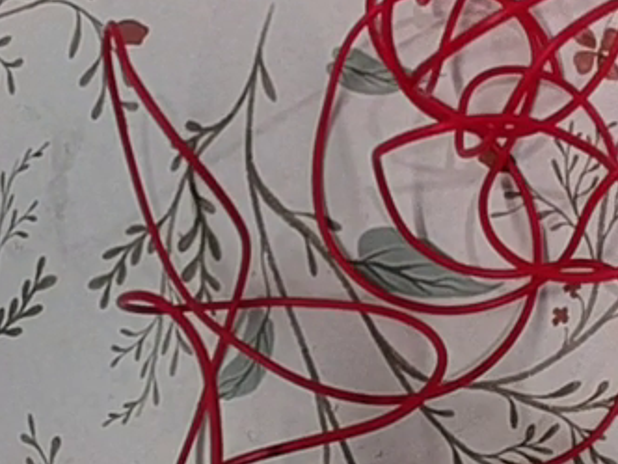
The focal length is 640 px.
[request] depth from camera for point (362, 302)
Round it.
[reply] Roughly 5 inches
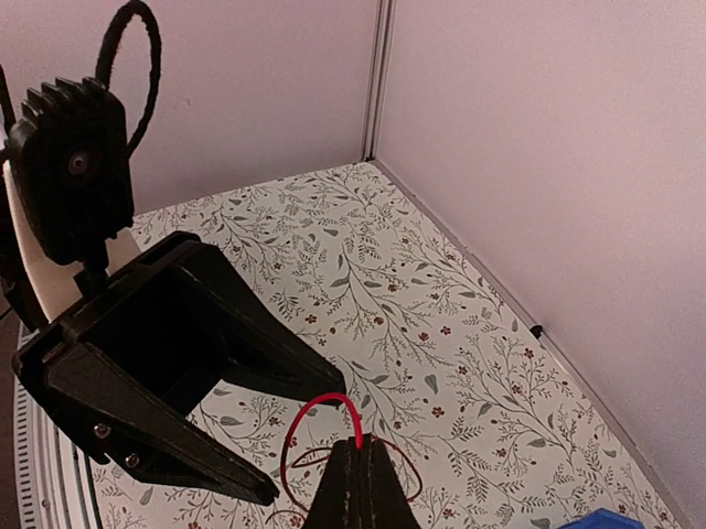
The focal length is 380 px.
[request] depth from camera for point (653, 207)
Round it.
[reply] Roughly 15 inches
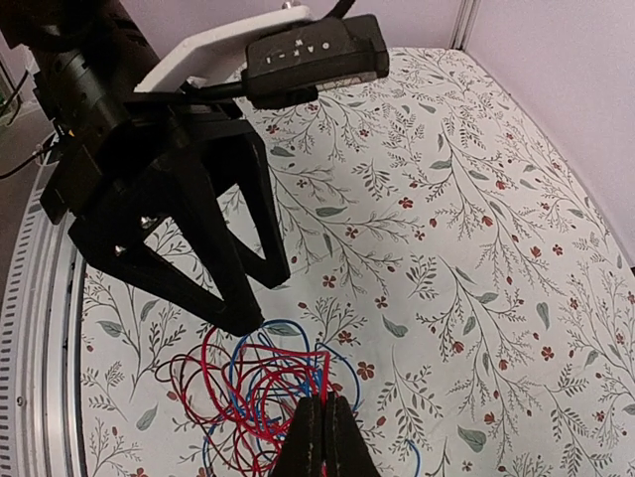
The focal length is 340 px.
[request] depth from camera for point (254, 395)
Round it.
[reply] Roughly 10 inches
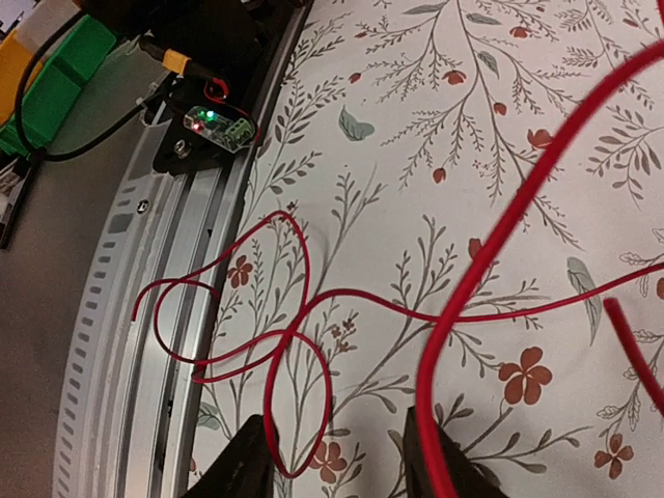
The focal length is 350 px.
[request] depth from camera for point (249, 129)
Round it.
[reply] Roughly 7 inches
